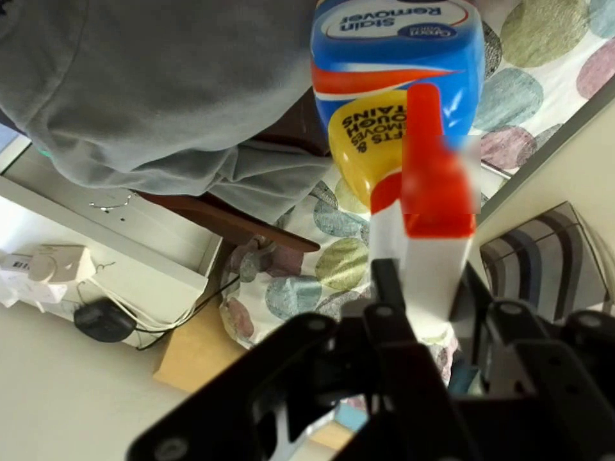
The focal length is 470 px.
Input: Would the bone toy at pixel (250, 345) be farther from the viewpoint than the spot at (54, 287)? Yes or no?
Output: I can't tell, because I don't see any bone toy.
Input: Is the spot at (145, 315) in front of the spot at (316, 145), as seen from the camera? Yes or no?
Output: no
